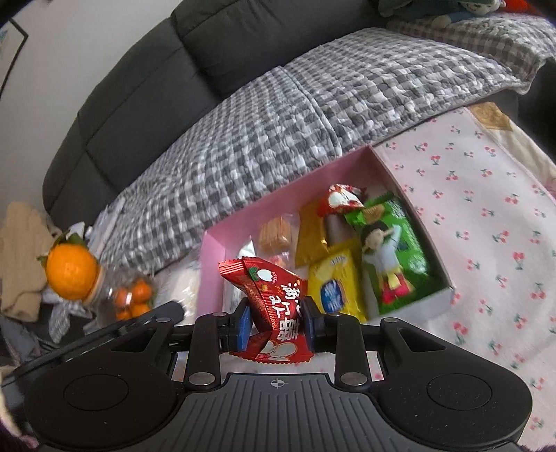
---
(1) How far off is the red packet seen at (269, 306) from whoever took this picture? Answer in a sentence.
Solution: From where the picture was taken, the red packet seen at (269, 306) is about 121mm away.
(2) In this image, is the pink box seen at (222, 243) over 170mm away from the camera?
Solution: yes
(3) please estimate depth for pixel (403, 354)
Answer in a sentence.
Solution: The depth at pixel (403, 354) is 63mm.
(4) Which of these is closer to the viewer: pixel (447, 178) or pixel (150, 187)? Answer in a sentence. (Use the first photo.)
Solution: Of pixel (447, 178) and pixel (150, 187), the shallower in depth is pixel (447, 178).
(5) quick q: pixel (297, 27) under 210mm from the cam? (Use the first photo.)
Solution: no
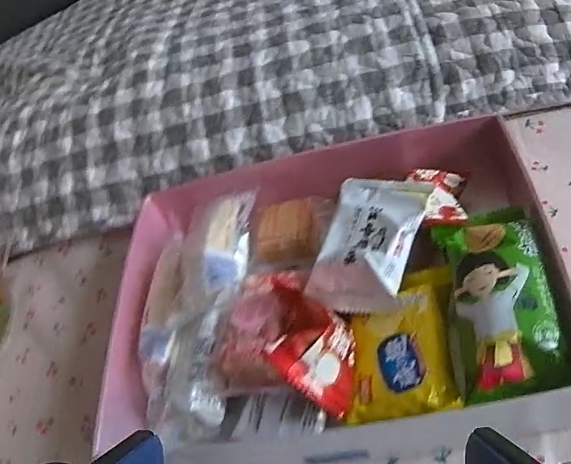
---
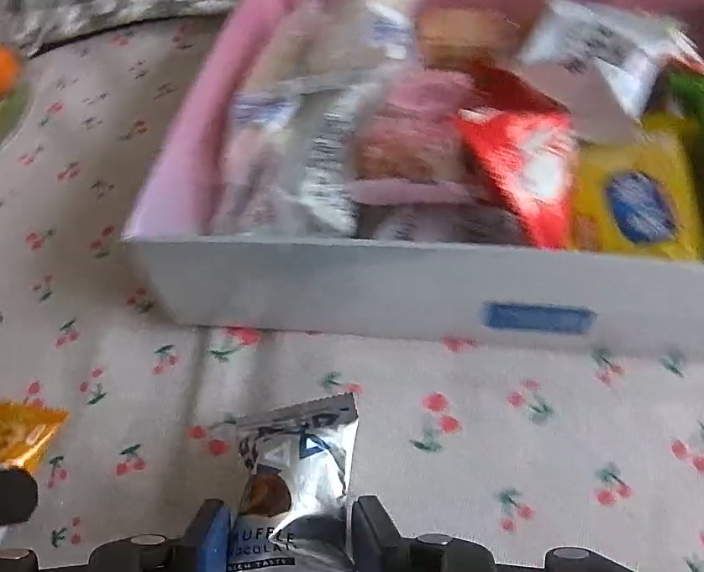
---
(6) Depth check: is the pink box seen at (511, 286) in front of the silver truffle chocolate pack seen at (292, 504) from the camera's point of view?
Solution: no
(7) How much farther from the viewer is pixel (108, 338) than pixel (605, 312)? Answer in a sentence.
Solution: The extra depth of pixel (108, 338) over pixel (605, 312) is 53mm.
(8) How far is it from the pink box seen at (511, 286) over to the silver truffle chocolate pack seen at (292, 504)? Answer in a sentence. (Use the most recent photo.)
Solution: In the real scene, the pink box seen at (511, 286) and the silver truffle chocolate pack seen at (292, 504) are separated by 85mm, point to point.
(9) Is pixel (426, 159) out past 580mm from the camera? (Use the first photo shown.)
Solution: no
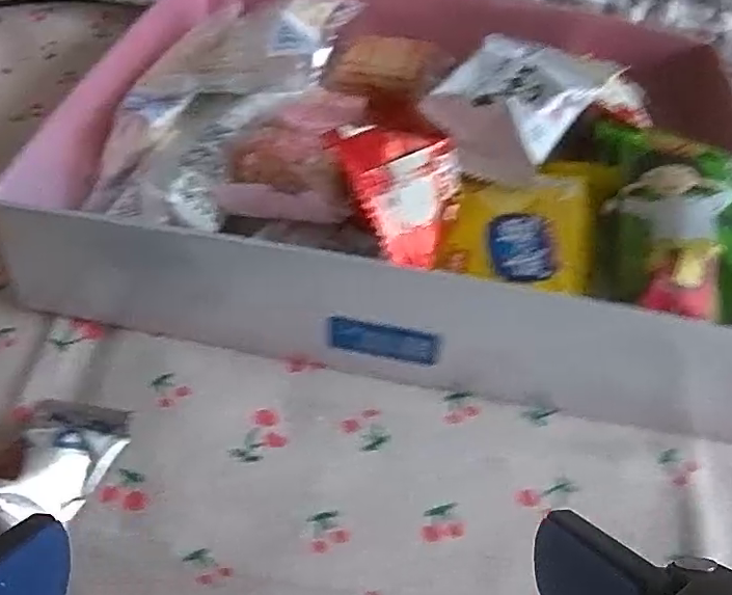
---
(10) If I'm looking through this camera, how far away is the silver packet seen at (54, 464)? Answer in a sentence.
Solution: The silver packet seen at (54, 464) appears at a camera distance of 187mm.
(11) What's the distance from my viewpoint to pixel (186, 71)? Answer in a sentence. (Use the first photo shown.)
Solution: The depth at pixel (186, 71) is 663mm.
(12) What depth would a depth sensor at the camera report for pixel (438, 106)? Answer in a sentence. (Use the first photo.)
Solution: The estimated depth of pixel (438, 106) from the camera is 257mm.
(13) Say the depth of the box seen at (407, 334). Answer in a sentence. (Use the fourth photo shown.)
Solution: The depth at the box seen at (407, 334) is 213mm.
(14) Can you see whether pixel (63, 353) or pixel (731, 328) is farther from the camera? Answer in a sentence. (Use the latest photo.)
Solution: From the camera's viewpoint, the farther of pixel (63, 353) and pixel (731, 328) is pixel (63, 353).
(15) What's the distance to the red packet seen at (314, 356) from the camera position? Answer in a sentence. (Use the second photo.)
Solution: The image puts the red packet seen at (314, 356) at a depth of 257mm.
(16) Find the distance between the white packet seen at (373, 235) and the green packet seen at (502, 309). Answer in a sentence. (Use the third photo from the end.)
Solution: A string stretched from the white packet seen at (373, 235) to the green packet seen at (502, 309) would measure 87mm.
